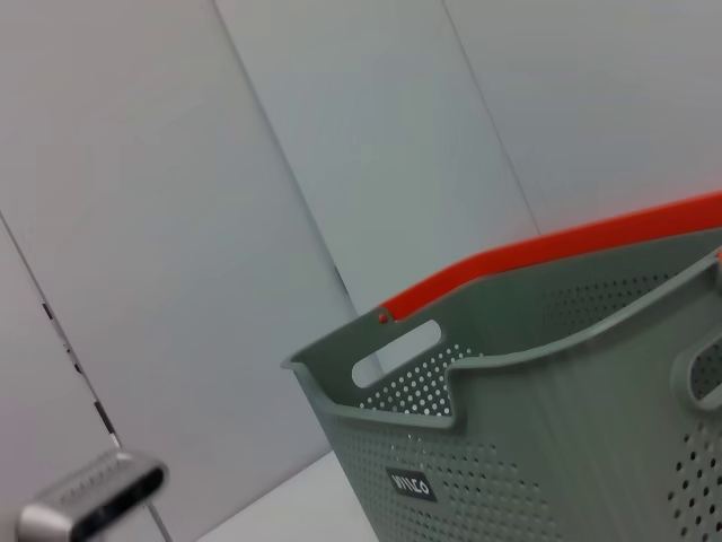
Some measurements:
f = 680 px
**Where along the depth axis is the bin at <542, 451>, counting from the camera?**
About 13.4 inches.

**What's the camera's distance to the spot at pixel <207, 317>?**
About 36.1 inches.

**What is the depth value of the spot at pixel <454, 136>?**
About 27.4 inches.

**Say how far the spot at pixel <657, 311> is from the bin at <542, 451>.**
About 3.4 inches.

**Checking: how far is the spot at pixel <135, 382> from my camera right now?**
About 34.4 inches.

